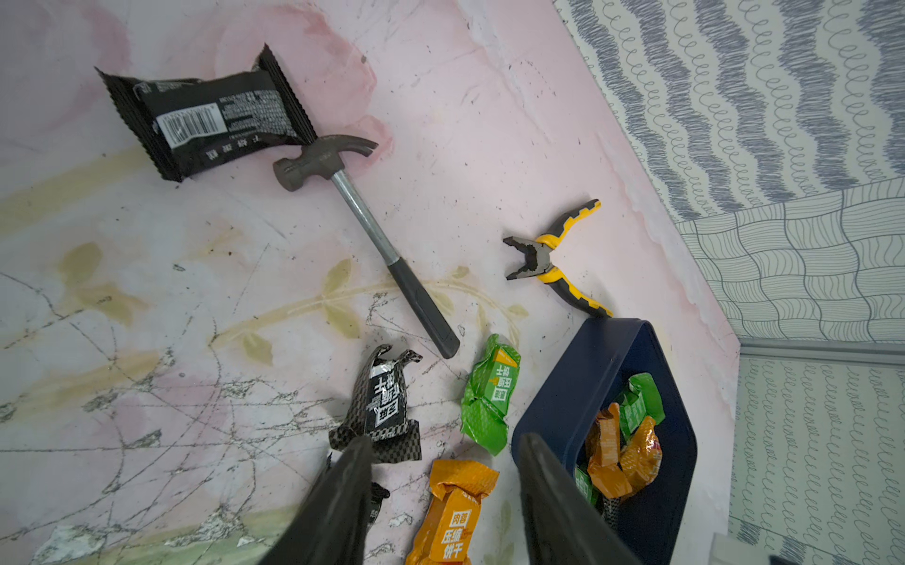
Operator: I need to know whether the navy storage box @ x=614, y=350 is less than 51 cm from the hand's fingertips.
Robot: yes
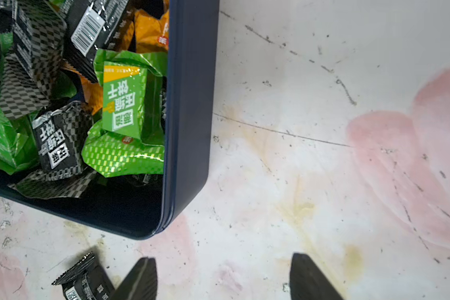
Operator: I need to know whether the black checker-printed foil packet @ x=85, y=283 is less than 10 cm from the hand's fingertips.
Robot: no
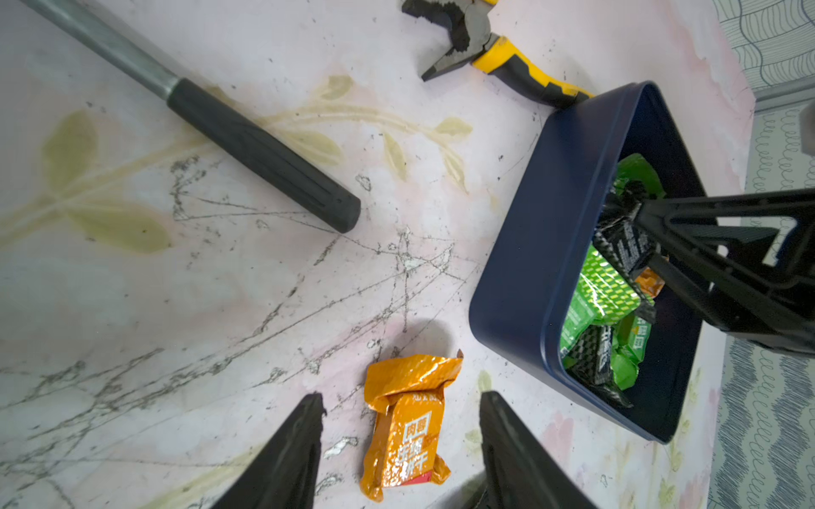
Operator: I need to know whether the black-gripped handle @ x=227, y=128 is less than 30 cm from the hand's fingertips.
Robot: yes
